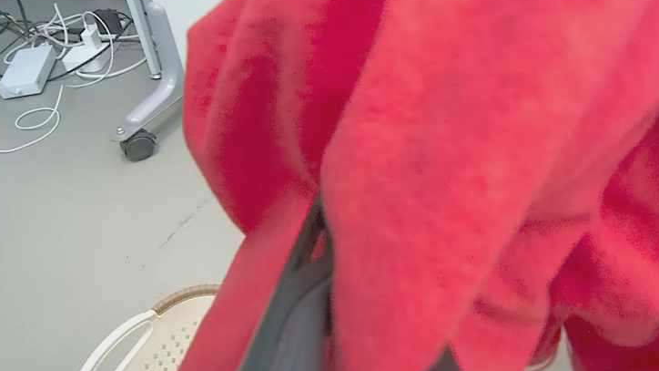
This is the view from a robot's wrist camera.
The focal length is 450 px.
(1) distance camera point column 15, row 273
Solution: 71.6 cm
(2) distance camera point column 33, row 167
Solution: 89.6 cm
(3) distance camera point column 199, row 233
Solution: 75.1 cm
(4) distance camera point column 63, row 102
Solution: 105.0 cm
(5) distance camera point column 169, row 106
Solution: 92.5 cm
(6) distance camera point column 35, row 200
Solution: 82.9 cm
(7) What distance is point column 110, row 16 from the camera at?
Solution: 126.2 cm
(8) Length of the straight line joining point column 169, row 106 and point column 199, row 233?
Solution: 31.9 cm
